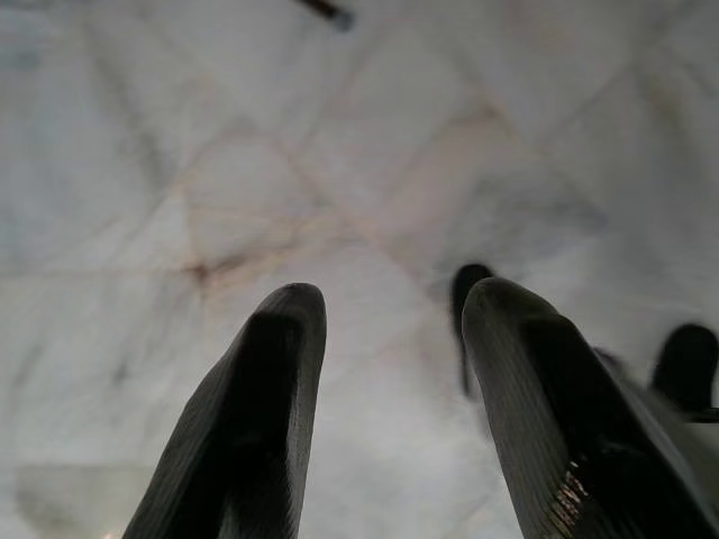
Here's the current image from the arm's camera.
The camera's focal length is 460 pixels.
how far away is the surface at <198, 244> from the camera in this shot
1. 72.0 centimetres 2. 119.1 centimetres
1. 72.0 centimetres
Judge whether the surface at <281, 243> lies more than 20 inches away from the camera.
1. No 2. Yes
2. Yes
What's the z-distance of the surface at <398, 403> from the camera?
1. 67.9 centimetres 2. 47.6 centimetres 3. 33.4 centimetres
1. 67.9 centimetres
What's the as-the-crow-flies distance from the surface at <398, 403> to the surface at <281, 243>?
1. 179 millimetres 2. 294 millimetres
2. 294 millimetres
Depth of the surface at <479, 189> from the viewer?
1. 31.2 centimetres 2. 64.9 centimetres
2. 64.9 centimetres
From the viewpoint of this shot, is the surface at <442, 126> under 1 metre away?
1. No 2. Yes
2. Yes
